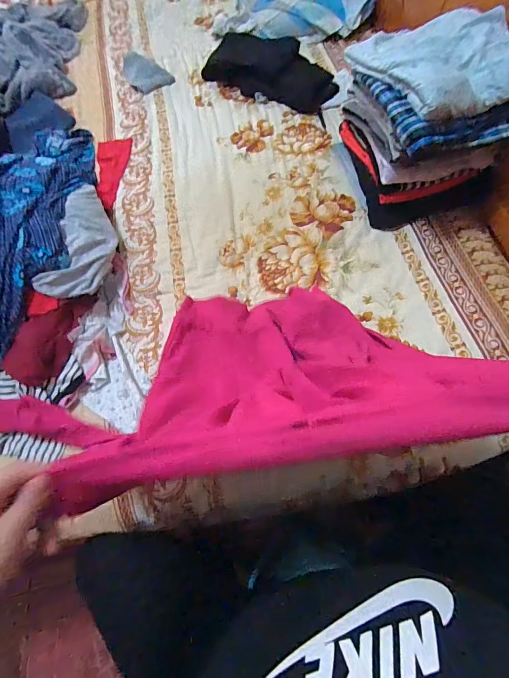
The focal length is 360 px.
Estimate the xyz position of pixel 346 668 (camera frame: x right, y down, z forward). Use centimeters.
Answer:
(6.0, 21.6, 23.7)

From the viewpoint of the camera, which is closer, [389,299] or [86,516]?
[86,516]

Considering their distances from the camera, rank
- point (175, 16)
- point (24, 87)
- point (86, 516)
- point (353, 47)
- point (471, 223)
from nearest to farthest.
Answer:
1. point (86, 516)
2. point (353, 47)
3. point (471, 223)
4. point (24, 87)
5. point (175, 16)

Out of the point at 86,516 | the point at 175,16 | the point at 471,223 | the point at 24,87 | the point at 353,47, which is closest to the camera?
the point at 86,516

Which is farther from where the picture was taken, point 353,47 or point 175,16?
point 175,16

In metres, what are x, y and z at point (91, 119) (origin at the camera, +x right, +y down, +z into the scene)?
(-0.435, -0.586, 0.967)

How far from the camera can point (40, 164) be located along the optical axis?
80.9cm

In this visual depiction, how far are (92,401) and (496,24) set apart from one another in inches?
36.40

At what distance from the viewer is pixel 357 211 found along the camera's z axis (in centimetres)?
79.0

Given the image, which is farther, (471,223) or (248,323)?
(471,223)

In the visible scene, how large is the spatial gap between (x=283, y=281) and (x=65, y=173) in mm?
513

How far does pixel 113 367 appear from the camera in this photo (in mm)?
664

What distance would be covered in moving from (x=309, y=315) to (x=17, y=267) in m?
0.520

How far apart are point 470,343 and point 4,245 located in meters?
0.831

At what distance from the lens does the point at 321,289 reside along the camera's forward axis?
2.360ft

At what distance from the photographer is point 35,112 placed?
0.985m

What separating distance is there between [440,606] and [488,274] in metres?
0.613

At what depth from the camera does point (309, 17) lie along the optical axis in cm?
99.5

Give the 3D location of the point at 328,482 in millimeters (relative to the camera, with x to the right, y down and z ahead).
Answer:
(124, 241, 611)

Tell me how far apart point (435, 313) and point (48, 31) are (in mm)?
1354

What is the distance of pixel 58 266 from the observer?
66.4 centimetres

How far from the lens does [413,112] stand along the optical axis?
564 millimetres

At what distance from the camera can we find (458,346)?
0.629 m
